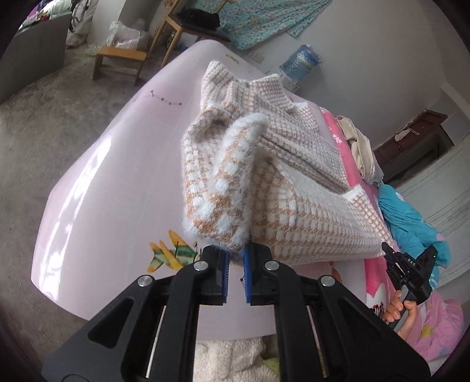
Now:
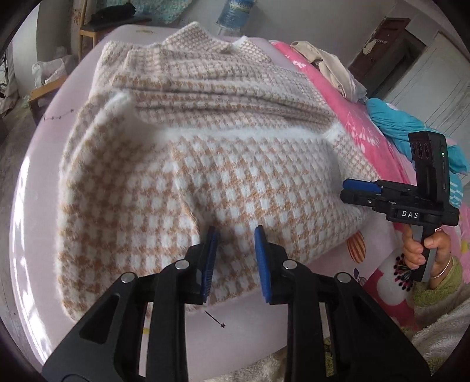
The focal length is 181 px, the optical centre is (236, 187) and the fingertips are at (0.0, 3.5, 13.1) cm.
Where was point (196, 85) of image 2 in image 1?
[275, 138]
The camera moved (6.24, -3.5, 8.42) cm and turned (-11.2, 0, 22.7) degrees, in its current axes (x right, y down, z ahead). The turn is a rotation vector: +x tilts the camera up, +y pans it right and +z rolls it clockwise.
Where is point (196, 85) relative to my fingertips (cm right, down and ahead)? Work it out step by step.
Same point in image 1: (275, 138)
Lens distortion: too large to triangulate
Depth ≈ 17.6 cm
Right of the camera ≈ -4.5 cm
Down from the camera ≈ -11.4 cm
From the fingertips = (right, down, depth) - fingertips = (-4.5, -11.4, 17.6) - (0.0, 3.5, 13.1) = (-4.5, -14.9, 4.5) cm
Between the fingers? no
